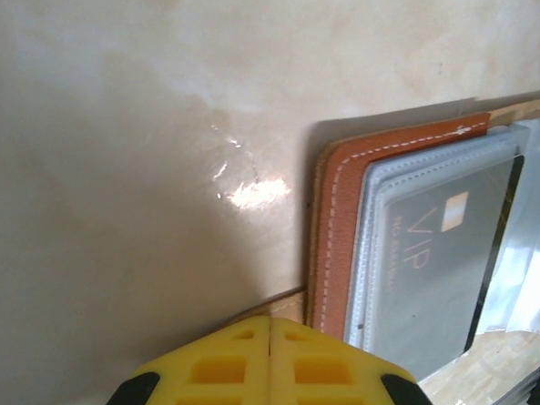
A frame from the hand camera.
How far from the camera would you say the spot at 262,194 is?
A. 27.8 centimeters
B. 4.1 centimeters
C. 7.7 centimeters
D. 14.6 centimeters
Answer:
C. 7.7 centimeters
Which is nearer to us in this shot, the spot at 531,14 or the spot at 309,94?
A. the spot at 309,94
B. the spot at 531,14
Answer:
A. the spot at 309,94
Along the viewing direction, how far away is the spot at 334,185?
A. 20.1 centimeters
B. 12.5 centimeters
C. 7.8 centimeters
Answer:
C. 7.8 centimeters
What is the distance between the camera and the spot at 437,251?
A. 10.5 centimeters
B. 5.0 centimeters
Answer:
A. 10.5 centimeters
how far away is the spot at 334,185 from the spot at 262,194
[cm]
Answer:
1.6 centimeters.
